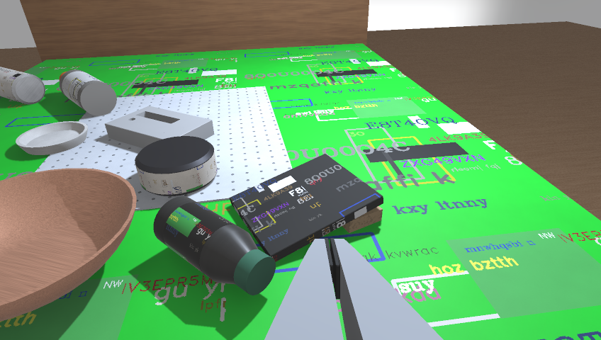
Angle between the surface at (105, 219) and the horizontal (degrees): 40
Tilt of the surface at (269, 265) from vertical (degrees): 0
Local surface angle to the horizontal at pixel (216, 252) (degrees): 46
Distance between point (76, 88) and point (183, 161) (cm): 32.9
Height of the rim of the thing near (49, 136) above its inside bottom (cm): 1.1
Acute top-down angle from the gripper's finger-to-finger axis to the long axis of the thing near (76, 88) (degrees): 46
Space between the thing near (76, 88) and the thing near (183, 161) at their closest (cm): 22.9
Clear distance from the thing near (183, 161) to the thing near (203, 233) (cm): 5.7
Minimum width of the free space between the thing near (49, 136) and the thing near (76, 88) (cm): 4.0
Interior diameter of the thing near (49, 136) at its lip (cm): 7.9
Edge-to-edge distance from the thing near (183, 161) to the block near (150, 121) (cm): 1.3
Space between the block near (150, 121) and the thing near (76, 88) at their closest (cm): 7.8
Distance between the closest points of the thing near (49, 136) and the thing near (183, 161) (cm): 14.0
